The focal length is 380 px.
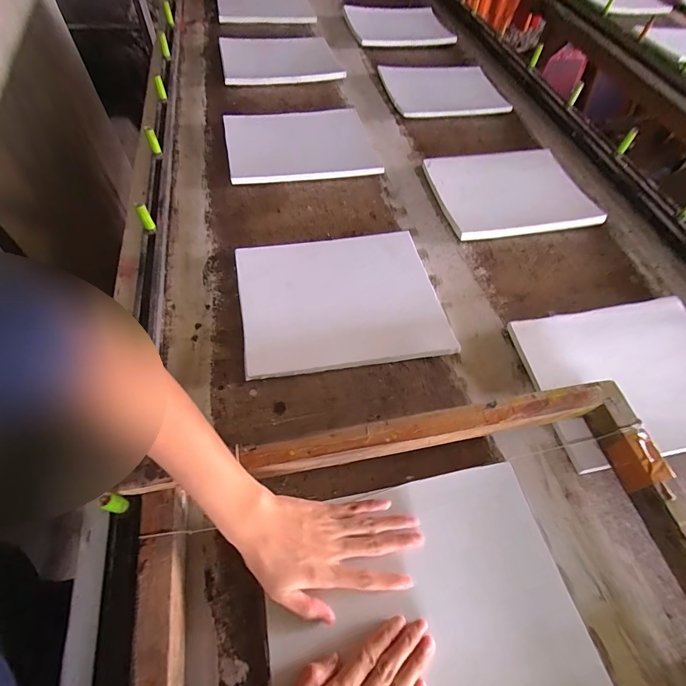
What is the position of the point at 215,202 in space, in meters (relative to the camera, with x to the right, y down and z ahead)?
(-0.213, -0.234, 0.629)

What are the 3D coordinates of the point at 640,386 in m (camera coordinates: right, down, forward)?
(0.381, 0.056, 0.482)

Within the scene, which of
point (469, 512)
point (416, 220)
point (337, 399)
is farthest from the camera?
point (416, 220)

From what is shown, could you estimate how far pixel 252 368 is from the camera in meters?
0.45

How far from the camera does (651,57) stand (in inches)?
43.66

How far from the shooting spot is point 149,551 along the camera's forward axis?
0.31 meters

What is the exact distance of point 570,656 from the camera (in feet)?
1.02

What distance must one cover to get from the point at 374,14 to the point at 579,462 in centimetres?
138.1

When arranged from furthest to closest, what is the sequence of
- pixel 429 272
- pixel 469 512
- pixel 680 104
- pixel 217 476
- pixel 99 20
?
pixel 99 20, pixel 680 104, pixel 429 272, pixel 469 512, pixel 217 476

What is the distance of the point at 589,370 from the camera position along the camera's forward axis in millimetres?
489

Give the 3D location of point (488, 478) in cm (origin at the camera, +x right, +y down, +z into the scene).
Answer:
(15.1, 14.1, 39.2)

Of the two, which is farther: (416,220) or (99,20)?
(99,20)

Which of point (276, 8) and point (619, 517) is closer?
point (619, 517)

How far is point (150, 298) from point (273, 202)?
279 mm

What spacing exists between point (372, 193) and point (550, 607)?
2.016 ft

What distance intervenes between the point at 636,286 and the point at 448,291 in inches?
11.94

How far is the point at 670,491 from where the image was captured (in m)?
0.37

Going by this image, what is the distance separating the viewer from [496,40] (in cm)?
107.0

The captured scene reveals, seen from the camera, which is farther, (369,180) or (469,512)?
(369,180)

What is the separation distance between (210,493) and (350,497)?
14.2cm

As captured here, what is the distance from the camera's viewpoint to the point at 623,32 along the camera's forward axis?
3.840 feet

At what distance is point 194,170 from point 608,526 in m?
0.82

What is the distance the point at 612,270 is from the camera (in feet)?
2.01
